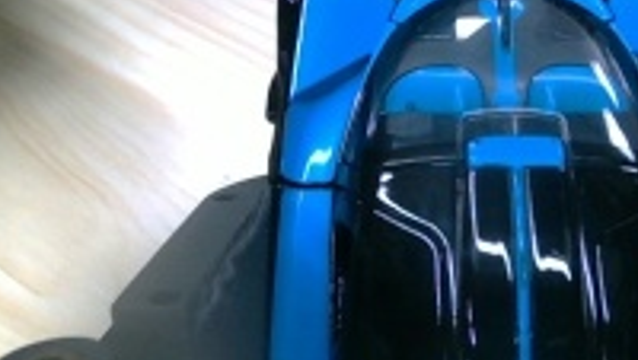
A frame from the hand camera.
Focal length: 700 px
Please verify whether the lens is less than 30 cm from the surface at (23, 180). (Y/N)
Y.
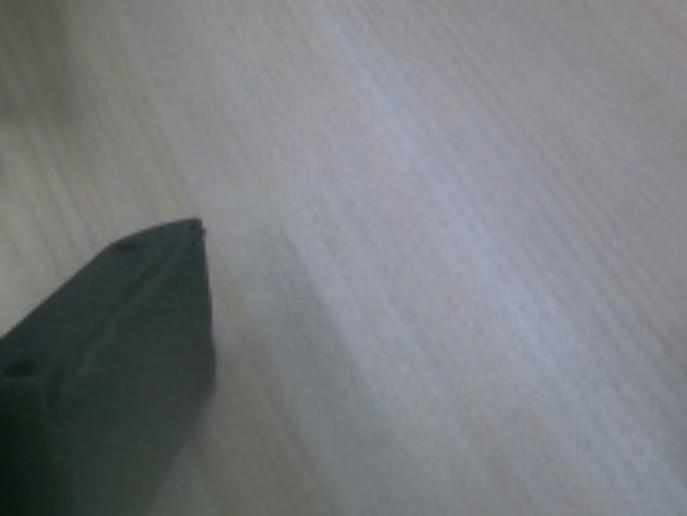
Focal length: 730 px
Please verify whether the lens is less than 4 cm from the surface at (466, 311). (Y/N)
N.
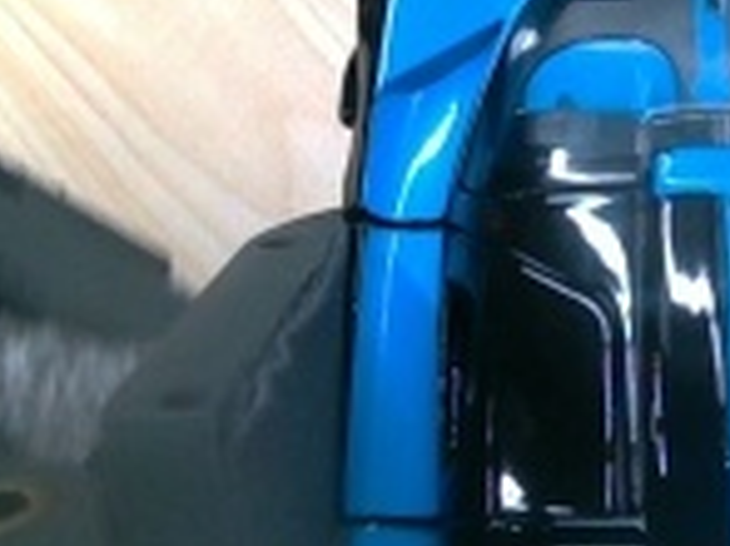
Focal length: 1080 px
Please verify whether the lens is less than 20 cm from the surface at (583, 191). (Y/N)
Y.
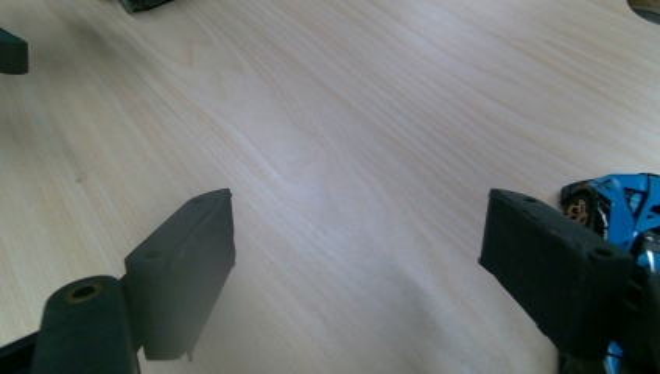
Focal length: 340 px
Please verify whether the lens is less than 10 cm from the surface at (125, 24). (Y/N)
N.
